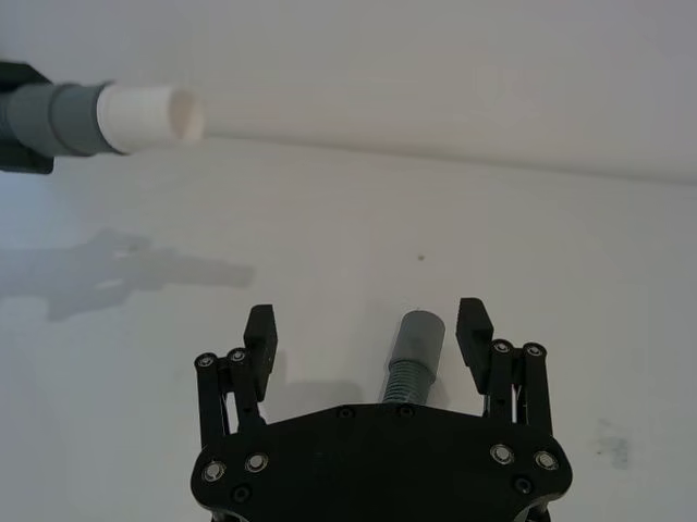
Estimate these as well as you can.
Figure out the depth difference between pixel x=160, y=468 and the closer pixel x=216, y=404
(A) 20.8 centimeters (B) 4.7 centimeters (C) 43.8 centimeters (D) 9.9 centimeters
D
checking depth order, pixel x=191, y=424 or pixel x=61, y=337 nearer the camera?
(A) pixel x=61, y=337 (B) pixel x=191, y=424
B
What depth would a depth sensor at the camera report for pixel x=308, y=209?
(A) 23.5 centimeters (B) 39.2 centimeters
B
